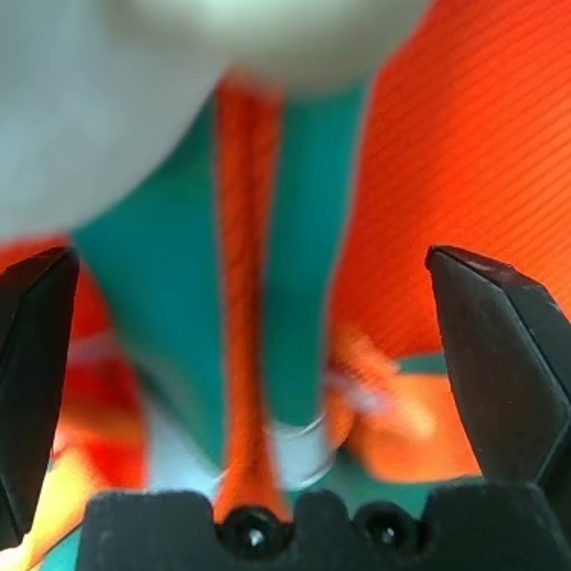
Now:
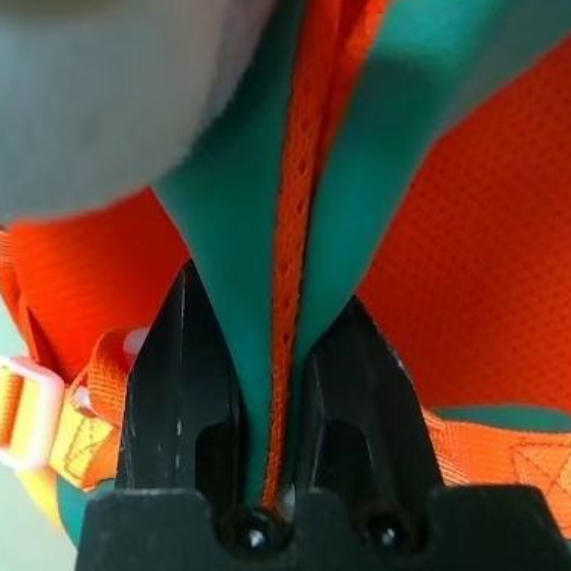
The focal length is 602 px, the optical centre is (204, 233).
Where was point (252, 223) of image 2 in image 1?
moved
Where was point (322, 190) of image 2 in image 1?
moved
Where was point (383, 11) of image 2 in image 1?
moved
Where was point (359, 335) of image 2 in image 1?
moved
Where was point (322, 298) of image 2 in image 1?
moved
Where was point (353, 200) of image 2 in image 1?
moved
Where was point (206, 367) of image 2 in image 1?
moved
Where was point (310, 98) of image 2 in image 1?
moved
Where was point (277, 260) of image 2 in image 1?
moved
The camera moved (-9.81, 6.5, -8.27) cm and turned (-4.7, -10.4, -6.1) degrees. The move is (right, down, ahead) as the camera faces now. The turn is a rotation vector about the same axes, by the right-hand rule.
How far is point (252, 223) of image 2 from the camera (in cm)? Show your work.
In image 1: it moved, so can't triangulate
Estimated depth ≈ 7.7 cm
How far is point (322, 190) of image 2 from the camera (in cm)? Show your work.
In image 1: it moved, so can't triangulate
Estimated depth ≈ 7.6 cm
